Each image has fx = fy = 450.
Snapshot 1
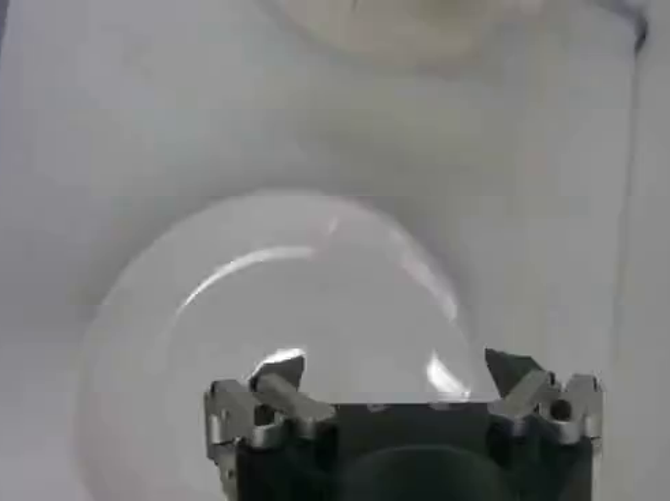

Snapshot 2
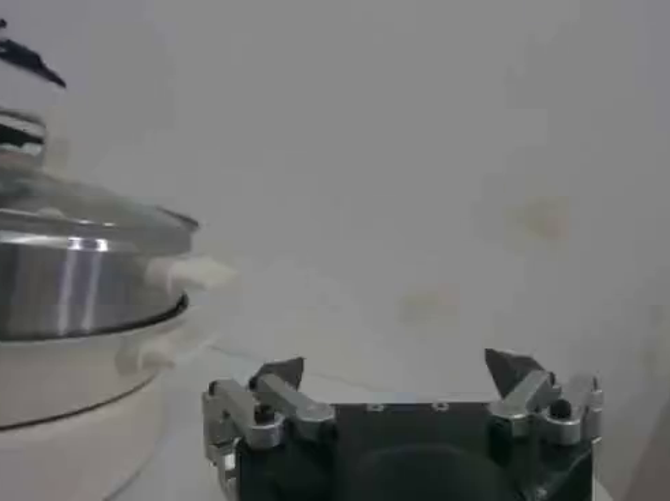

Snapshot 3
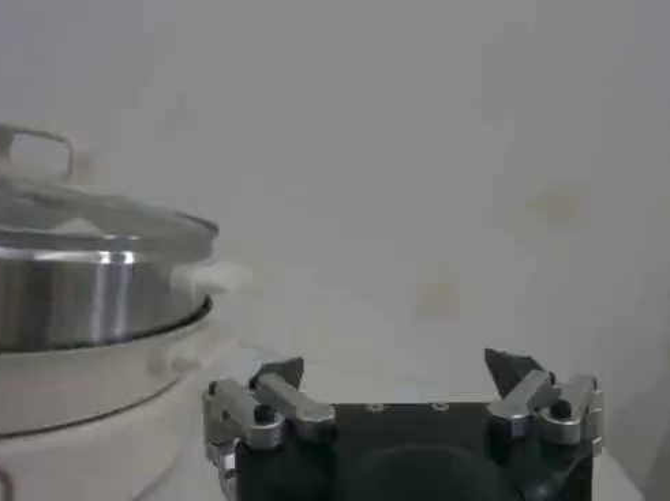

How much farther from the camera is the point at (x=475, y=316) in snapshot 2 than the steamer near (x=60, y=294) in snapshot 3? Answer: 37.4 centimetres
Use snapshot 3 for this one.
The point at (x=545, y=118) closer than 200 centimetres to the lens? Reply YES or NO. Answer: YES
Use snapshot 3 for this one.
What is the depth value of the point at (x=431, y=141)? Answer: 65.5 centimetres
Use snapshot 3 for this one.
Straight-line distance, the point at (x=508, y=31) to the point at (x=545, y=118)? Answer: 13.6 centimetres
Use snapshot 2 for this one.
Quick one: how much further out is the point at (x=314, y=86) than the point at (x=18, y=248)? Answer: 40.8 centimetres
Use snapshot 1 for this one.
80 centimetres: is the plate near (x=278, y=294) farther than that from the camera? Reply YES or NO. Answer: NO
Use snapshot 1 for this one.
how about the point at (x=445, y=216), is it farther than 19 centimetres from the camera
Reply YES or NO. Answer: YES
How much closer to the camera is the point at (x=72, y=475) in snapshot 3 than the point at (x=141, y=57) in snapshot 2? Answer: 38.8 centimetres
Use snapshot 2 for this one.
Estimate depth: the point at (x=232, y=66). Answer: 68.5 centimetres
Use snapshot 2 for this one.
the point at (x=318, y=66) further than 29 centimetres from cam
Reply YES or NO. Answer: YES
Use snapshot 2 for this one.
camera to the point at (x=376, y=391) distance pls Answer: 67.5 centimetres
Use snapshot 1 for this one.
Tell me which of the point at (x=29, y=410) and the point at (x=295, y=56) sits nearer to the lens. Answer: the point at (x=29, y=410)
